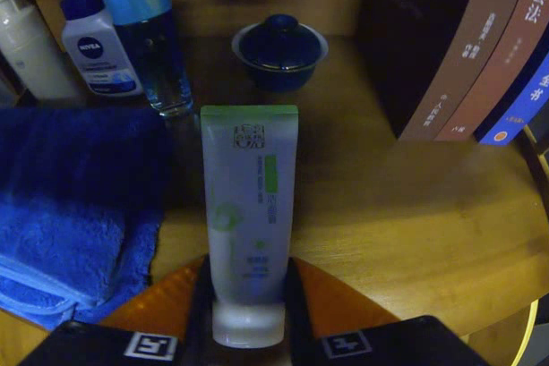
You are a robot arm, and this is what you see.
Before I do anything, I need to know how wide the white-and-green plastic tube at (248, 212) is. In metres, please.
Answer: 0.033 m
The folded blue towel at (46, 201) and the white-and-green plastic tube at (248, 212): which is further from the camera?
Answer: The folded blue towel
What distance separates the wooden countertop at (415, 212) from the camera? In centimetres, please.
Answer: 17.7 cm
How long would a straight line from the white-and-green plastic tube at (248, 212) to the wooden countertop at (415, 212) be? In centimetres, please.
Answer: 13.9 cm
